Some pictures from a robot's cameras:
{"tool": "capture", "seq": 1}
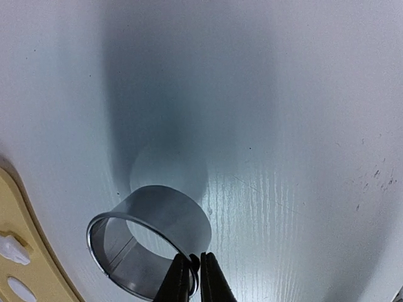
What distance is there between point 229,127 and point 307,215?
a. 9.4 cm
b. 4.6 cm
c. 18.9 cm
a. 9.4 cm
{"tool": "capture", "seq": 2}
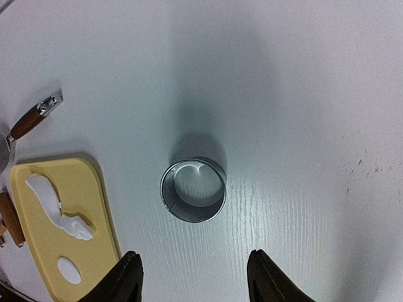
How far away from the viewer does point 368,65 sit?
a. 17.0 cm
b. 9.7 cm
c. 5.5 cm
a. 17.0 cm
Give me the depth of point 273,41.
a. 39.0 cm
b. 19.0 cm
b. 19.0 cm
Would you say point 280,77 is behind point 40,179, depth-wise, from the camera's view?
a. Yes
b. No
b. No
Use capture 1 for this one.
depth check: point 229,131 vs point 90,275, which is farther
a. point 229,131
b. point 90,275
b. point 90,275
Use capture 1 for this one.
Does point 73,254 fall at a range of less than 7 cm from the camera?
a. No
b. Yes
a. No
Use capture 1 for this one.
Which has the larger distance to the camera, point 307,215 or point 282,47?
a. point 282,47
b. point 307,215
b. point 307,215
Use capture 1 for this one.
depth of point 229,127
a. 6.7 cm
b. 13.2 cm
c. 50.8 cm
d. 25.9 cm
b. 13.2 cm
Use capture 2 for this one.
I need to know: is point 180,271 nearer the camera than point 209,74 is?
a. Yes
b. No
b. No
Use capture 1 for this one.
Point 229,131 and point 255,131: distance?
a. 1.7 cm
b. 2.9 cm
a. 1.7 cm
